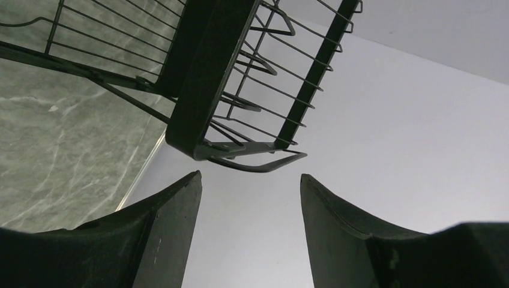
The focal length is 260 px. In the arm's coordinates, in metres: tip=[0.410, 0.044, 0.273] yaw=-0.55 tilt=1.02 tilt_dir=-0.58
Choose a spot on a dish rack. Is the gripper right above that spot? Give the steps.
Dish rack: pixel (207, 53)
Spot straight below the gripper: (21, 52)
Gap right in the picture ≈ 0.011 m
Gap up in the picture ≈ 0.063 m
Picture right, in the arm's axes = (cos(yaw), sin(yaw)) = (cos(-0.55), sin(-0.55)) = (0.853, -0.523)
Picture up, in the arm's axes = (-sin(yaw), cos(yaw)) = (0.523, 0.853)
Move = gap right * picture right + gap up * picture up = 0.011 * (0.853, -0.523) + 0.063 * (0.523, 0.853) = (0.042, 0.048) m
New position = tip + move = (0.410, 0.044) + (0.042, 0.048) = (0.452, 0.092) m
Distance to move = sqrt(0.042^2 + 0.048^2) = 0.064 m
Lined up (within 0.02 m)? 0.064 >= 0.02, so no
